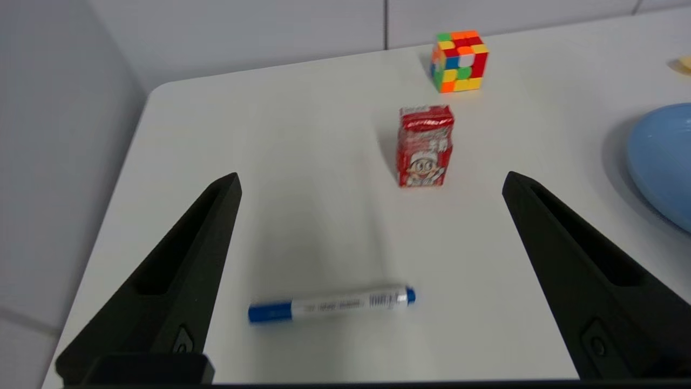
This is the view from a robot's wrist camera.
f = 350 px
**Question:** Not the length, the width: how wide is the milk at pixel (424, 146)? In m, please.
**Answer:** Close to 0.053 m.

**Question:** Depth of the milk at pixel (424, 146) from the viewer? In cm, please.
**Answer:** 33.6 cm from the camera.

